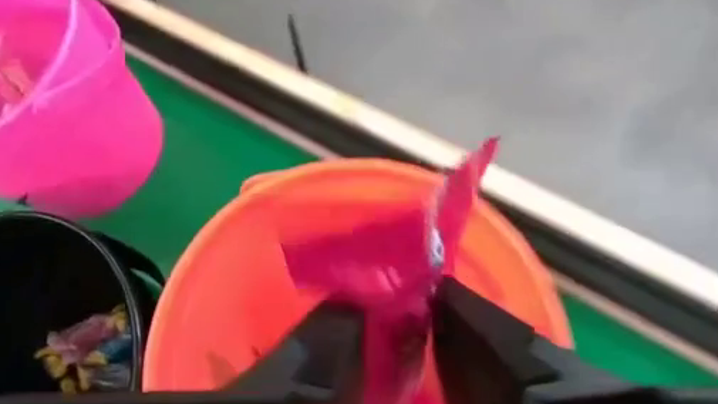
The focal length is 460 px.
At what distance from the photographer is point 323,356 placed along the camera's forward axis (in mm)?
67

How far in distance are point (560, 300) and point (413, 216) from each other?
0.669 ft

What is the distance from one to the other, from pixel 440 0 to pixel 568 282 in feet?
4.679

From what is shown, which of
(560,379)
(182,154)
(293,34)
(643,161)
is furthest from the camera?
(293,34)

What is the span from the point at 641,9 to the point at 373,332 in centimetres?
164.7

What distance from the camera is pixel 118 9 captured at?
0.401 metres

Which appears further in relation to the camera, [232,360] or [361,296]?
[232,360]

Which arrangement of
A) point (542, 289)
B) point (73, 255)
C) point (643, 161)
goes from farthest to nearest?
point (643, 161)
point (73, 255)
point (542, 289)

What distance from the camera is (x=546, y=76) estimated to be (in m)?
1.337

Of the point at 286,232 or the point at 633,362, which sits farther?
the point at 633,362

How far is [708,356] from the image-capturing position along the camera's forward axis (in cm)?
23.7

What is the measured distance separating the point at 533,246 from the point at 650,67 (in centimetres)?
131.5

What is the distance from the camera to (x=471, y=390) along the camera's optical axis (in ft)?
0.251

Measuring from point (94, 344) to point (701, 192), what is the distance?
133.7 centimetres

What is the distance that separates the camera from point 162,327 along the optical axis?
0.565 ft

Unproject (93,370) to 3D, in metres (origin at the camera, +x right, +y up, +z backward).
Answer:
(-0.160, -0.102, -0.273)

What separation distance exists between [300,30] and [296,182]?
1.463 m

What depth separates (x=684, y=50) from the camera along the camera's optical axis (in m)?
1.301

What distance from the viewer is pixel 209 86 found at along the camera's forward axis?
1.179ft

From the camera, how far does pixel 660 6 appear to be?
1370 millimetres

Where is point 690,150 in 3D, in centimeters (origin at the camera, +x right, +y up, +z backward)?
(85.8, 13.4, -118.6)

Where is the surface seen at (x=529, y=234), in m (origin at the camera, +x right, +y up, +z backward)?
(0.101, -0.019, -0.273)

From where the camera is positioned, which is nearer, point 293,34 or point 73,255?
point 73,255
